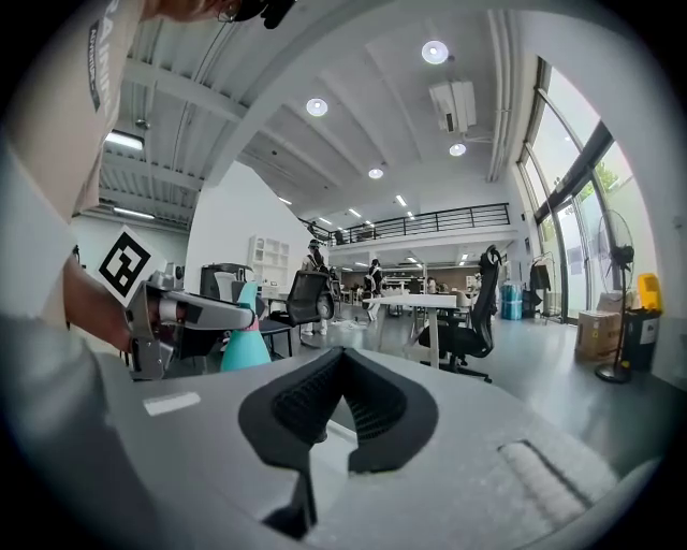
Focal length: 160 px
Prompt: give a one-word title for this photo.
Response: workshop

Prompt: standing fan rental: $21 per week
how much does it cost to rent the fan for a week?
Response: $21 per week

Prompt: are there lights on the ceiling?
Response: yes, several

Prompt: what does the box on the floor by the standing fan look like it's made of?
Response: brown cardboard

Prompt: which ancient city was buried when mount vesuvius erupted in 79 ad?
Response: the roman city of pompeii was buried, along with nearby herculaneum.

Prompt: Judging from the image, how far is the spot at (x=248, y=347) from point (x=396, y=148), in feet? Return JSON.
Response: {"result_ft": 22.1}

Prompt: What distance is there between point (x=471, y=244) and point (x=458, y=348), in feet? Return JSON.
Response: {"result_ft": 17.1}

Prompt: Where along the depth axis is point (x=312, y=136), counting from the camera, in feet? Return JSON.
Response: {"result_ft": 15.0}

